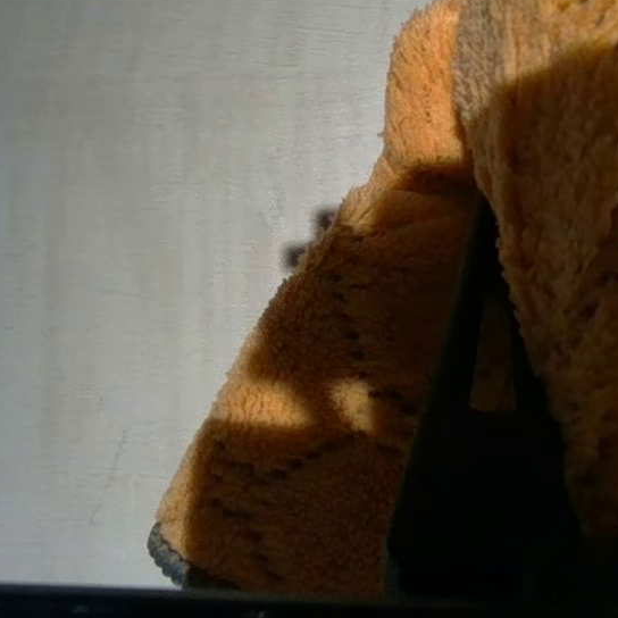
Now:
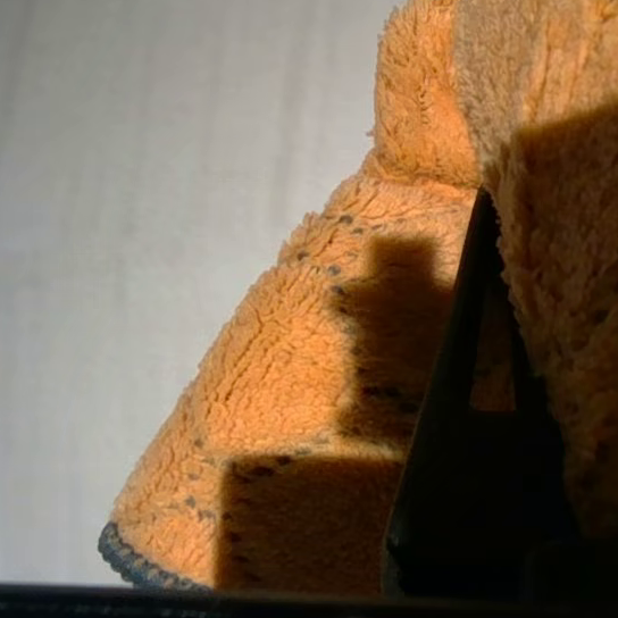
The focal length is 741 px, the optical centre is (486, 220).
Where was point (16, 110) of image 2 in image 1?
out of view
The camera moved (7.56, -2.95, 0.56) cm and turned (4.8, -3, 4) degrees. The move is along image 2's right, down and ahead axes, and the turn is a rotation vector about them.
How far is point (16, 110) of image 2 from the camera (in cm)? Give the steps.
Match in image 1: out of view, so can't triangulate
Depth ≈ 16.7 cm
